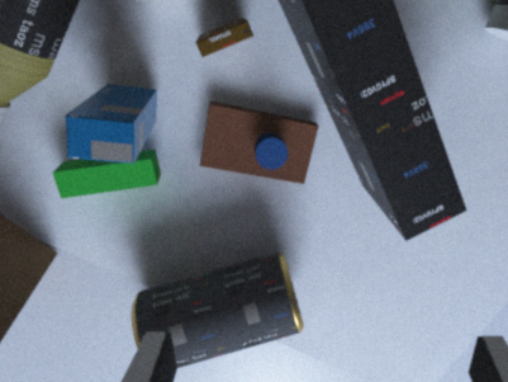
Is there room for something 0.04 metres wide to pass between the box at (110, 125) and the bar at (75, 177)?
no
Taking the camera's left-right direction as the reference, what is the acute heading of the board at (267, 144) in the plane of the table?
11 degrees
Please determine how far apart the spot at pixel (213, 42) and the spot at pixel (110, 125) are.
0.07 metres
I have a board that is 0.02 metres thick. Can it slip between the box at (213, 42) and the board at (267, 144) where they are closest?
yes
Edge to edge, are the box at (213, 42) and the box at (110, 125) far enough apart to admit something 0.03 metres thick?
yes
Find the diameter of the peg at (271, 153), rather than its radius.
0.02 metres
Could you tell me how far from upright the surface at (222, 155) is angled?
90 degrees
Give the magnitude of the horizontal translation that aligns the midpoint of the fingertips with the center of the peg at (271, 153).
0.01 metres
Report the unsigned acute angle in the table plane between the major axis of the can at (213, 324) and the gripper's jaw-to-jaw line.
13 degrees
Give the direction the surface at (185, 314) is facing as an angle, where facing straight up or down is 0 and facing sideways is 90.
43 degrees
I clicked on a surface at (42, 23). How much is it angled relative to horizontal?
46 degrees
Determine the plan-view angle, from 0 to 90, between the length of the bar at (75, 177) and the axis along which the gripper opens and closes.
6 degrees
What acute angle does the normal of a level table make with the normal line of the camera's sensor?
21 degrees
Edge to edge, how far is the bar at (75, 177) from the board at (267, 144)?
0.03 metres
